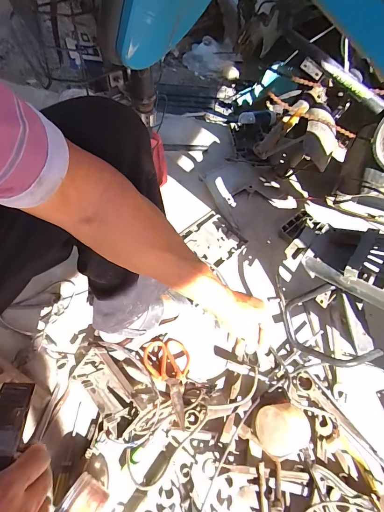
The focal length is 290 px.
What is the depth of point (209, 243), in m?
0.827
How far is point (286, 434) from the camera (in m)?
0.534
